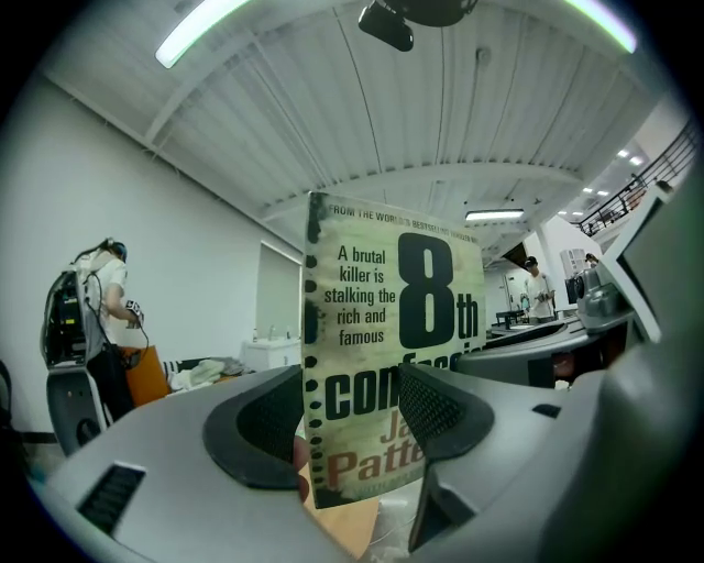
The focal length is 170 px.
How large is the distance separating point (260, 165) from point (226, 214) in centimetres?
86.2

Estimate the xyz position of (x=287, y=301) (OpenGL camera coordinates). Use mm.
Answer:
(-1294, -367, -3278)

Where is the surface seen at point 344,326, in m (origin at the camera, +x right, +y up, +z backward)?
(-0.004, -0.025, -0.095)

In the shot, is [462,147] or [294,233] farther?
[294,233]

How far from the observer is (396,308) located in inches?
4.09

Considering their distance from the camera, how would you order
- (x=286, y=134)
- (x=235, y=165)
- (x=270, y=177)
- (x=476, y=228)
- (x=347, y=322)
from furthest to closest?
1. (x=476, y=228)
2. (x=270, y=177)
3. (x=235, y=165)
4. (x=286, y=134)
5. (x=347, y=322)

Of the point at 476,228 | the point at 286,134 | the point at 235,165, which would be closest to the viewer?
the point at 286,134

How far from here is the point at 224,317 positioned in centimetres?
179.0

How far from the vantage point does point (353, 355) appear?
0.09m

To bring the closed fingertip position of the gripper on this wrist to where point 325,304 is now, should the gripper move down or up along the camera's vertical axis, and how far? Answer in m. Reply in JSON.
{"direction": "up", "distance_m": 0.042}

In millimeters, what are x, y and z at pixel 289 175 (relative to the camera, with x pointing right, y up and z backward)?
(-766, 1368, -1807)

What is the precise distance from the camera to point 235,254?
207.7cm

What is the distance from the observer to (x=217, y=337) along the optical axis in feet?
5.34

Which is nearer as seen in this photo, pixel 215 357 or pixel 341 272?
pixel 341 272

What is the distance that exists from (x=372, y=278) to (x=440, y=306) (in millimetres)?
56

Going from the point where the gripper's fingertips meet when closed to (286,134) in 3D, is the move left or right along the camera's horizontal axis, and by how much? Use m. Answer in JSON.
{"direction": "left", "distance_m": 0.647}

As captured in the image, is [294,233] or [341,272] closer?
[341,272]

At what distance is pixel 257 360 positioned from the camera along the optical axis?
6.172ft

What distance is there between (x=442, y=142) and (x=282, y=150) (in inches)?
69.22

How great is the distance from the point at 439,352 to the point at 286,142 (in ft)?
6.86

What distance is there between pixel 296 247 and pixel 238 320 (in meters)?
1.89

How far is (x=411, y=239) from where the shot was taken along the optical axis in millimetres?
114

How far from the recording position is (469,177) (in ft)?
5.22

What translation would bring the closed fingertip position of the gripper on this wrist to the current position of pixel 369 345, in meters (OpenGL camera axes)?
(0.003, 0.016, 0.013)

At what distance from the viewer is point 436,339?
4.26 inches

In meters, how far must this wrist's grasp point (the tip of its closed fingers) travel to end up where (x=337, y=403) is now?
0.03

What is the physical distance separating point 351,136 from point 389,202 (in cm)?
125.6
